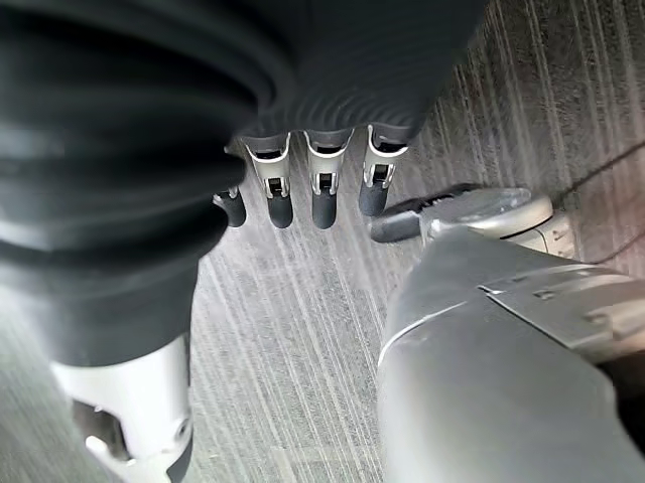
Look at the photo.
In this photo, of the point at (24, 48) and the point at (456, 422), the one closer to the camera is the point at (24, 48).
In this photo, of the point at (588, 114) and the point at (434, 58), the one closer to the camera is the point at (434, 58).
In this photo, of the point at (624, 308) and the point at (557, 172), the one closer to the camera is the point at (624, 308).
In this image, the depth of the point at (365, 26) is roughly 6.0 centimetres.
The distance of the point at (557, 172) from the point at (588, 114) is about 9.3 centimetres.
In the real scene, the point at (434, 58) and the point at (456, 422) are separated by 9.4 centimetres, point to point.
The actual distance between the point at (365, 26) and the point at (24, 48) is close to 5.4 centimetres.
